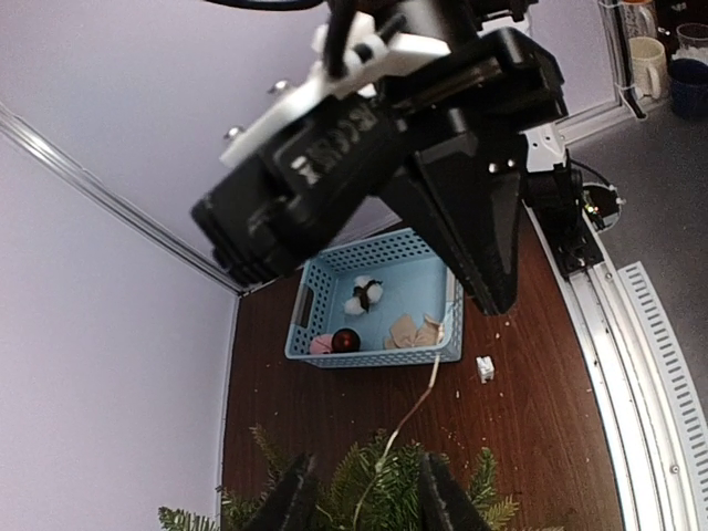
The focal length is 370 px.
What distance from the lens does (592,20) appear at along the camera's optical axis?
445mm

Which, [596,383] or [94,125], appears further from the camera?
[94,125]

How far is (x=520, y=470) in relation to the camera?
39.9cm

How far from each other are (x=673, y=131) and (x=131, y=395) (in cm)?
112.1

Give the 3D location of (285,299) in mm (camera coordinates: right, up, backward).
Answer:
(-175, -49, -820)

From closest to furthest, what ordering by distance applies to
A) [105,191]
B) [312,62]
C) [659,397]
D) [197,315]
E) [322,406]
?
[659,397] → [312,62] → [322,406] → [105,191] → [197,315]

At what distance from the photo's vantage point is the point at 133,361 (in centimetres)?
63.9

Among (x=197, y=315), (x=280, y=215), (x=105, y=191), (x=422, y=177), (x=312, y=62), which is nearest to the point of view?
(x=280, y=215)

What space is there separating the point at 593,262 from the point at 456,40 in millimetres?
461

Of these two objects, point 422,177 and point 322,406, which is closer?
point 422,177

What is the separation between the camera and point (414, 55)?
9.7 cm

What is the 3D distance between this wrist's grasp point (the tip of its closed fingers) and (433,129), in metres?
0.108

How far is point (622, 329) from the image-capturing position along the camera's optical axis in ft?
1.332

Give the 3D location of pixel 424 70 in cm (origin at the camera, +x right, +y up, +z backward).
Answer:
(2.0, 6.8, -10.9)

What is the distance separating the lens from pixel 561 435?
0.391 meters

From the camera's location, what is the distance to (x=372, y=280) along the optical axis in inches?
26.20

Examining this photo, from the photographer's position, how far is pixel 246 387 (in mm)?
753

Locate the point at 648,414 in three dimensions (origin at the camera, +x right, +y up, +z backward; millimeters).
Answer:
(342, -165, -337)

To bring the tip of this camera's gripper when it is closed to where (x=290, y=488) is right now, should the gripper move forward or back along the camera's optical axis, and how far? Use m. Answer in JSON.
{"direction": "back", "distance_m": 0.021}

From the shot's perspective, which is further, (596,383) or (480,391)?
(480,391)

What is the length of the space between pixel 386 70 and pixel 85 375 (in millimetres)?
721

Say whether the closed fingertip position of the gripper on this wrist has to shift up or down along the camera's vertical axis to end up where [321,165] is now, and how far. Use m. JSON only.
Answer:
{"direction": "up", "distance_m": 0.076}

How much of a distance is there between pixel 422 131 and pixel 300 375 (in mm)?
625

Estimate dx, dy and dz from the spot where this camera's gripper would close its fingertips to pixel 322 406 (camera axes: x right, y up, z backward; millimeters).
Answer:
(-74, -172, -526)

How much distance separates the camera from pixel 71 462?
444 millimetres

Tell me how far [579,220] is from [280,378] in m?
0.608

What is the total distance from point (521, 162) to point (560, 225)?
0.415 metres
